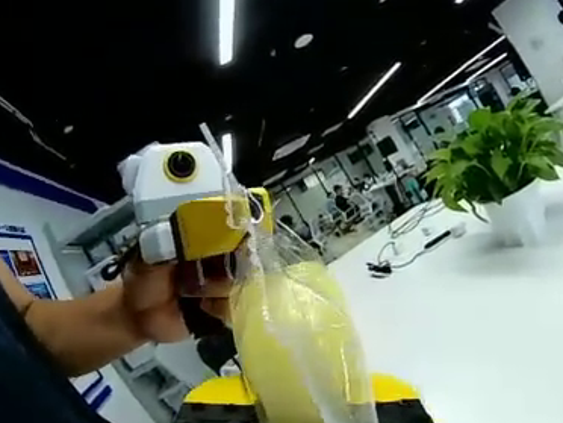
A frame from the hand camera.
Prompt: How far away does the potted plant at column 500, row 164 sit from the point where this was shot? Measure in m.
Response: Around 0.498 metres

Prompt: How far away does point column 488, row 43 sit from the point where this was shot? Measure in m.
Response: Around 4.280 metres

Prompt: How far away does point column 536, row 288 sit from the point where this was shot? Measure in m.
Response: Around 0.419 metres

